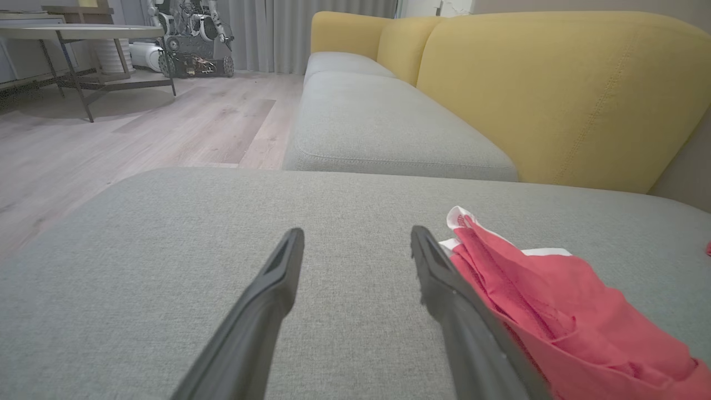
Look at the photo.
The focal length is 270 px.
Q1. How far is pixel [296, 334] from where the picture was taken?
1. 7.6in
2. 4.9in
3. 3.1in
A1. 1

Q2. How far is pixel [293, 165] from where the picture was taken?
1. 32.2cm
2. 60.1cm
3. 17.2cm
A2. 2

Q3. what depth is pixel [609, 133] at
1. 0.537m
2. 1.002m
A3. 1

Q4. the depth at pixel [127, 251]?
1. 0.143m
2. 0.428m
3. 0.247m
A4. 3

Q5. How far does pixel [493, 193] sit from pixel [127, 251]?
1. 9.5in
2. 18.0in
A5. 2

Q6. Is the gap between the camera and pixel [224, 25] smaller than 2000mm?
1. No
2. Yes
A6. 1

